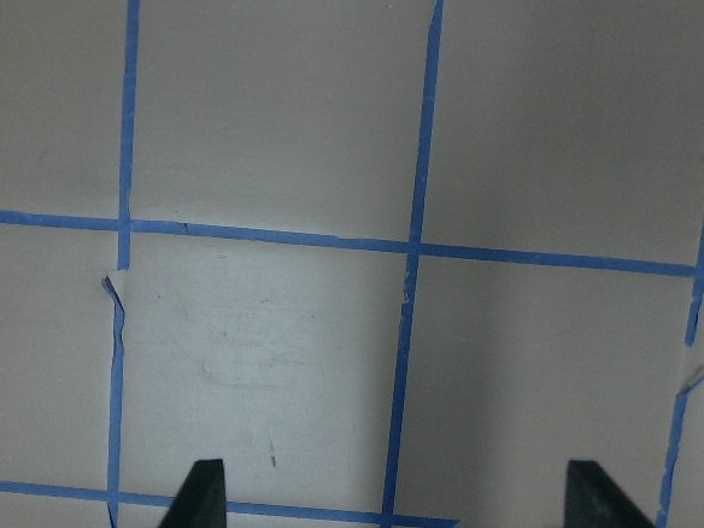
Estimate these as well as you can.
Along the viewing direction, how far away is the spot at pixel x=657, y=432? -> 0.484 m
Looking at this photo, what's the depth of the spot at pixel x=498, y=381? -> 0.481 m
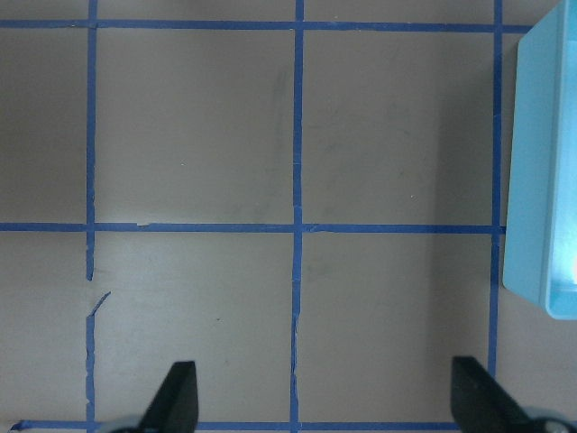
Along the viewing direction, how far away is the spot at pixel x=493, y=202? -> 0.504 m
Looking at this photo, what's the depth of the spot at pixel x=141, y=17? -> 0.494 m
